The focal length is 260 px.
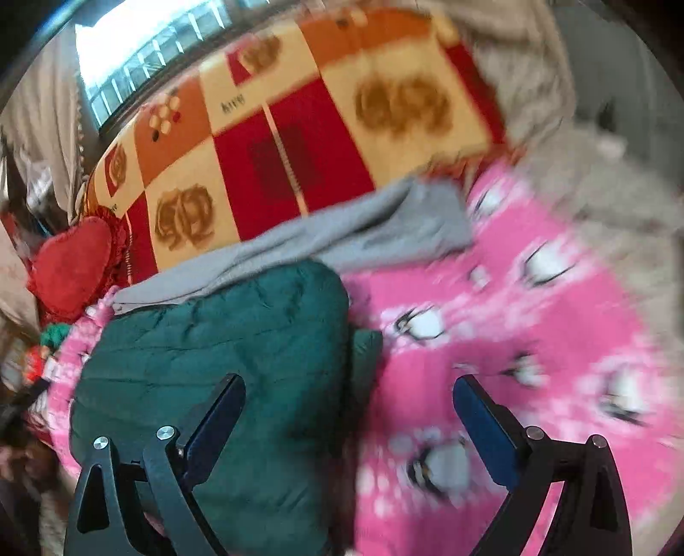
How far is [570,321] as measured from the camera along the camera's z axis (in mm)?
167

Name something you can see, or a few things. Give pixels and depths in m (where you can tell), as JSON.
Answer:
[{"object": "red heart-shaped cushion", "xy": [72, 265]}, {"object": "flat grey cloth", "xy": [363, 235], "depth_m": 0.390}]

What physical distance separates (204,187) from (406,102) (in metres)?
0.439

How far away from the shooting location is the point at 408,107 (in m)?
0.366

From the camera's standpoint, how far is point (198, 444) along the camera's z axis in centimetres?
6.6

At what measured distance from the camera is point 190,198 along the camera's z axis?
0.480 m

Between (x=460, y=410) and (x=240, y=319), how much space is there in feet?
0.669

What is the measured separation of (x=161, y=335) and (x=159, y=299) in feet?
0.996

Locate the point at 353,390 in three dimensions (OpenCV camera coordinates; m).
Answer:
(0.007, 0.068, 0.199)

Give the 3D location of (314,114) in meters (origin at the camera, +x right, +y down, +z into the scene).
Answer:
(-0.055, -0.350, 0.398)

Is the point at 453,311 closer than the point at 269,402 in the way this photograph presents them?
No

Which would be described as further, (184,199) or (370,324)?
(184,199)

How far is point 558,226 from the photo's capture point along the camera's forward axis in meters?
0.217

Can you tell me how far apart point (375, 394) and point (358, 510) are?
0.101 metres

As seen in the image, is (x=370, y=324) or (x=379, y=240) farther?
(x=379, y=240)

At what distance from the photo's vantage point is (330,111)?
0.392 meters

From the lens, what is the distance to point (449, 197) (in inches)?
13.35

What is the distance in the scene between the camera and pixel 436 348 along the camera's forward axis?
23.6 cm
